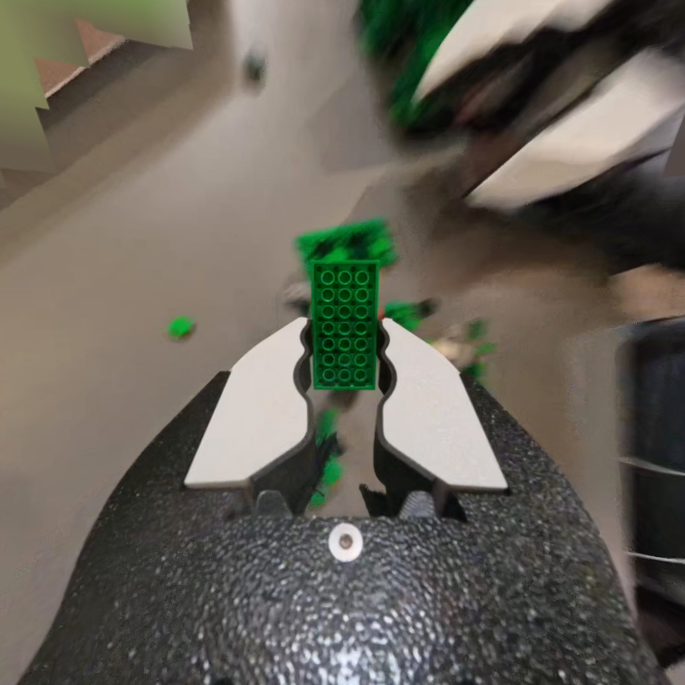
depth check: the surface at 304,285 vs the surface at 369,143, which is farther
The surface at 369,143.
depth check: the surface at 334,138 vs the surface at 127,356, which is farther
The surface at 334,138.
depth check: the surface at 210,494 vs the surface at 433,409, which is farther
The surface at 433,409.
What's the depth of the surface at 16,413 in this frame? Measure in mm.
Roughly 124mm.
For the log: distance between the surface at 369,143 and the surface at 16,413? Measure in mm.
Roughly 253mm.
